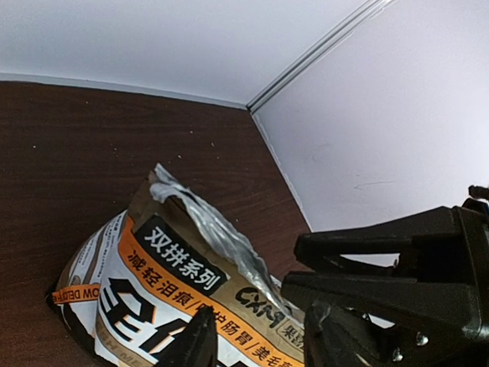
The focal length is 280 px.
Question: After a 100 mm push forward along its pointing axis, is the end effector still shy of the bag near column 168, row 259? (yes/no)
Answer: no

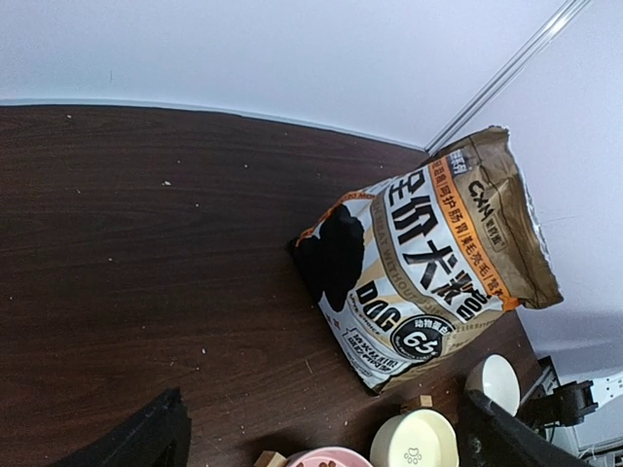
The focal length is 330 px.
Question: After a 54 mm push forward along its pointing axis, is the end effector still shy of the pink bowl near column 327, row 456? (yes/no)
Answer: yes

